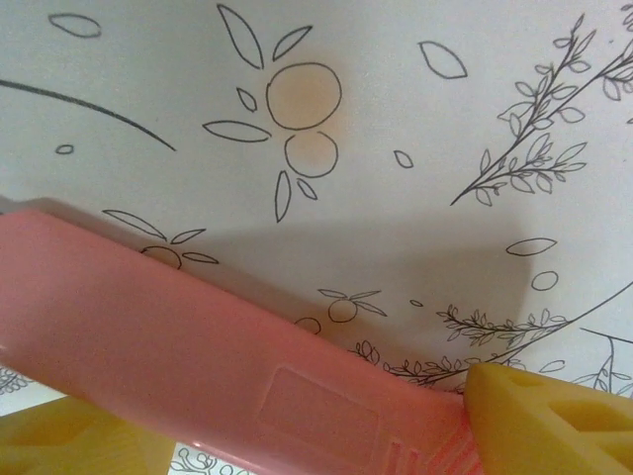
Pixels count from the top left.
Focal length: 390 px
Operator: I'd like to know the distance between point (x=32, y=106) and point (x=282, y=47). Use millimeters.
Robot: 41 millimeters
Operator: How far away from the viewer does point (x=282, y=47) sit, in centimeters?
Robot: 6.1 centimeters
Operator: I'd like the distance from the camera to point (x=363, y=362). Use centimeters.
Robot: 8.5 centimeters
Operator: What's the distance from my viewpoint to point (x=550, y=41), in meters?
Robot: 0.065 meters
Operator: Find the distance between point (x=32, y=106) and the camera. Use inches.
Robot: 2.4 inches
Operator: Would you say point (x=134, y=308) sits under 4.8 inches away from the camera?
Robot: yep
